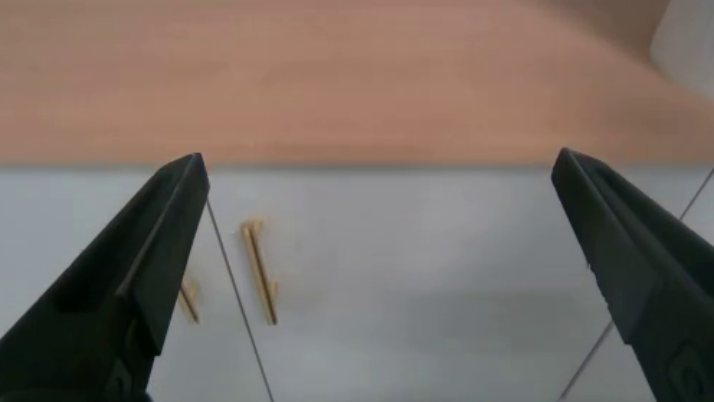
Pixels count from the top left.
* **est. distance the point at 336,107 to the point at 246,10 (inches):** 8
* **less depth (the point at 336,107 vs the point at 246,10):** point at 336,107
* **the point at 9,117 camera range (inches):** 13
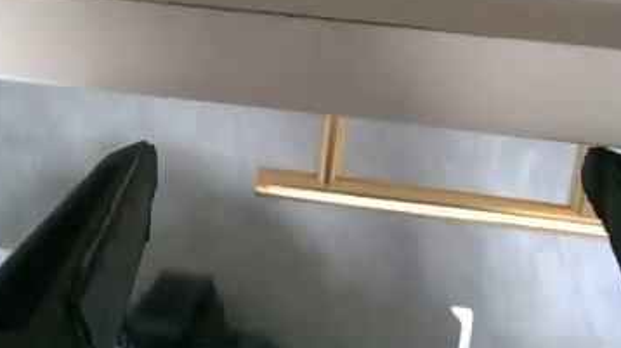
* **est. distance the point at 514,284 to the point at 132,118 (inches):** 19
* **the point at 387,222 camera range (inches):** 25
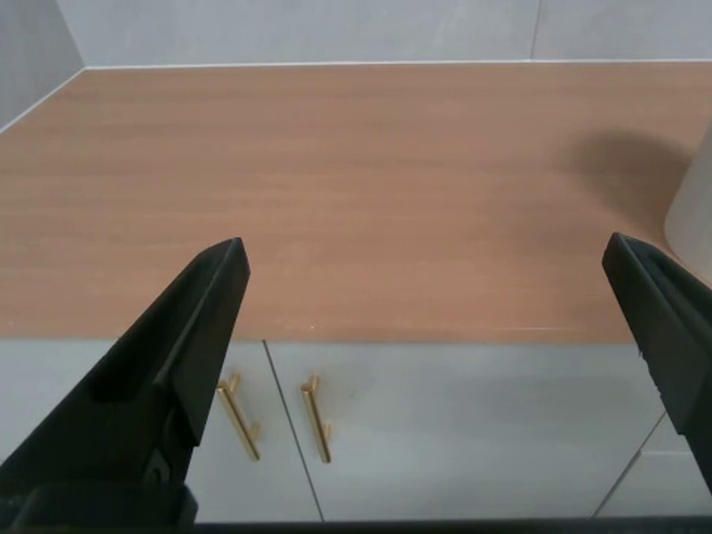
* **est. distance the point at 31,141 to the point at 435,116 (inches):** 21
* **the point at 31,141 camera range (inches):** 26
